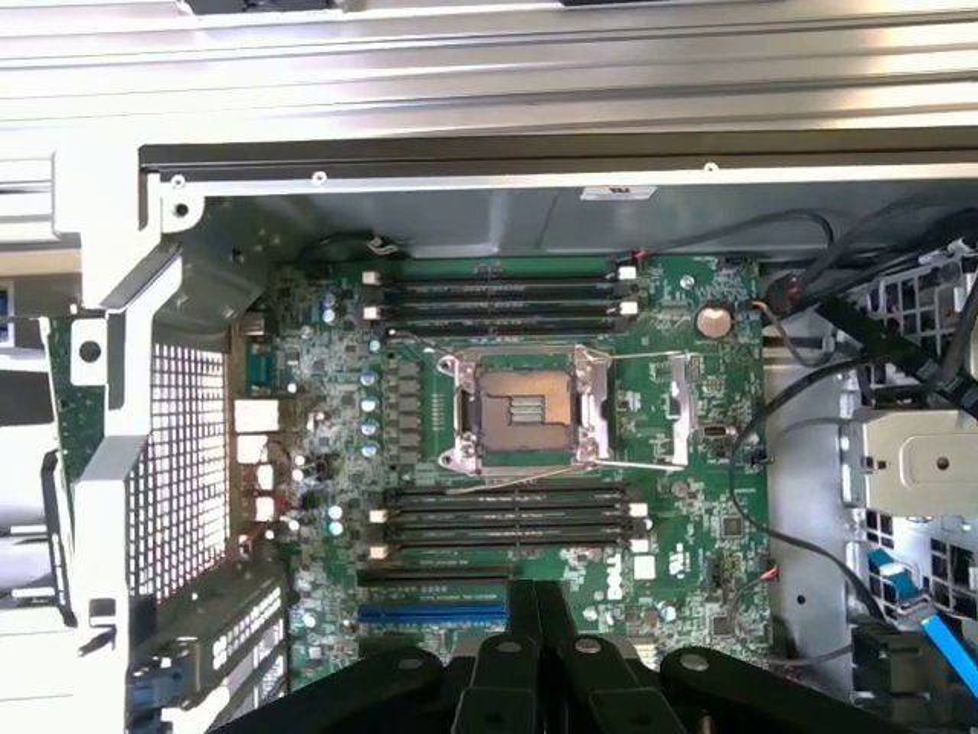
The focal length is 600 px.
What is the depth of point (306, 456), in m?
0.354
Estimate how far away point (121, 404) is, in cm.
22.3
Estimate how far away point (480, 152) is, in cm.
21.0
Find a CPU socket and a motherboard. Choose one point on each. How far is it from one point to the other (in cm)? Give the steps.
CPU socket: pixel (527, 401), depth ~ 35.7 cm
Motherboard: pixel (494, 421), depth ~ 35.6 cm
Difference across the image ~ 2.3 cm
Depth difference = 35.7 - 35.6 = 0.1 cm
Total distance = sqrt(difference across the image**2 + depth difference**2) = sqrt(2.3**2 + 0.1**2) = 2.3 cm
